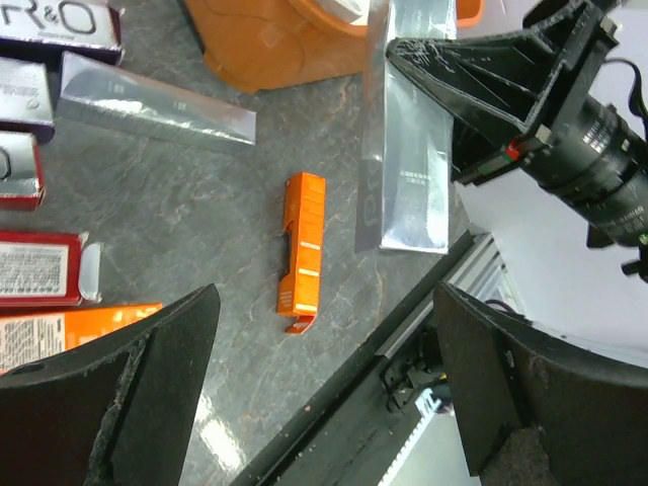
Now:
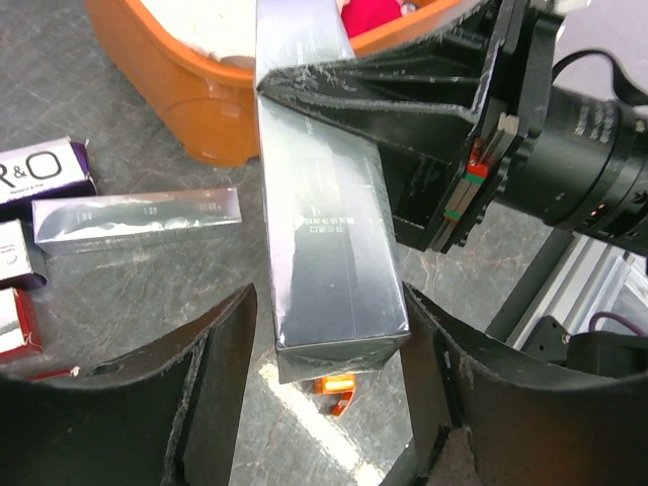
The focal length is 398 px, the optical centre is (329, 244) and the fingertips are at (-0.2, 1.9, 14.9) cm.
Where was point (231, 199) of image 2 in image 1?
[250, 122]
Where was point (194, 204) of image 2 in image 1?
[219, 114]
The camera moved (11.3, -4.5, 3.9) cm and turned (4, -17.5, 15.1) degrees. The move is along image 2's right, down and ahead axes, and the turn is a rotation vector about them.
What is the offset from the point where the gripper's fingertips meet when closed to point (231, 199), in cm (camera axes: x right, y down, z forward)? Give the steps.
Match in image 1: (250, 122)
Lens distortion: small
Corrected for the turn = (250, 122) rotated by (-4, 17.5, -15.1) degrees = (347, 162)
Shift in x = 347 - 231 = 116 px
Pixels from centre = 347 - 329 = 18 px
Depth = (focal length * move right - pixels from centre * move ahead) / shift = (398 * 11.3 - 18 * 3.9) / 116 = (4497.4 - 70.2) / 116 = 4427.2 / 116 = 38.2 cm
Right of the camera = (x - centre x) * depth / focal length = (231 - 329) * 38.2 / 398 = -9.4 cm
Down from the camera = (y - centre y) * depth / focal length = (199 - 244) * 38.2 / 398 = -4.3 cm
Offset = (right, down, depth) - fingertips = (-9.4, -4.3, 38.2) - (-0.2, 1.9, 14.9) = (-9.2, -6.2, 23.3) cm
Would the fingertips close on that exact spot? no
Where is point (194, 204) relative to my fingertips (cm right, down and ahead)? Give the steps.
Match in image 1: (219, 114)
Lens distortion: small
Corrected for the turn = (219, 114) rotated by (-4, 17.5, -15.1) degrees = (318, 165)
Shift in x = 318 - 194 = 124 px
Pixels from centre = 318 - 329 = -11 px
Depth = (focal length * move right - pixels from centre * move ahead) / shift = (398 * 11.3 - (-11) * 3.9) / 124 = (4497.4 - (-42.9)) / 124 = 4540.3 / 124 = 36.6 cm
Right of the camera = (x - centre x) * depth / focal length = (194 - 329) * 36.6 / 398 = -12.4 cm
Down from the camera = (y - centre y) * depth / focal length = (204 - 244) * 36.6 / 398 = -3.7 cm
Offset = (right, down, depth) - fingertips = (-12.4, -3.7, 36.6) - (-0.2, 1.9, 14.9) = (-12.2, -5.6, 21.7) cm
Would the fingertips close on that exact spot? no
